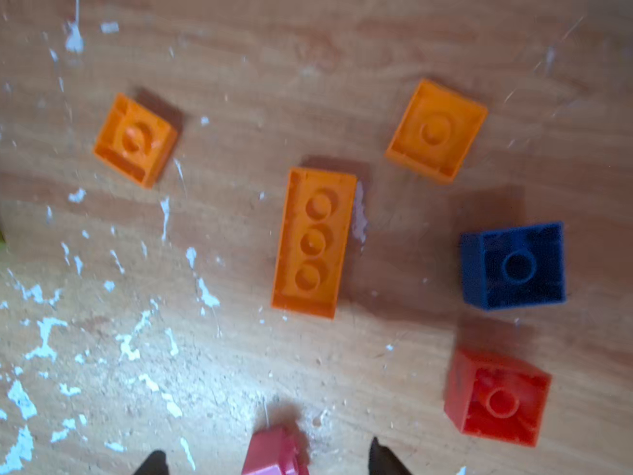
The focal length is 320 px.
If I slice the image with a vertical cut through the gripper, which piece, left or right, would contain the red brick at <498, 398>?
right

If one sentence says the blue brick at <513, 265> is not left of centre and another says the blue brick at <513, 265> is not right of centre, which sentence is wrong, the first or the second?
the second

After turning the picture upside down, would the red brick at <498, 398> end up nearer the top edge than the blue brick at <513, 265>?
yes

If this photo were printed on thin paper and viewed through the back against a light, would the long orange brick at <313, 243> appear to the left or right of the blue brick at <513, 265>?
right

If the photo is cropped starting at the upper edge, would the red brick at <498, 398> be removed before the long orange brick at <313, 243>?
no

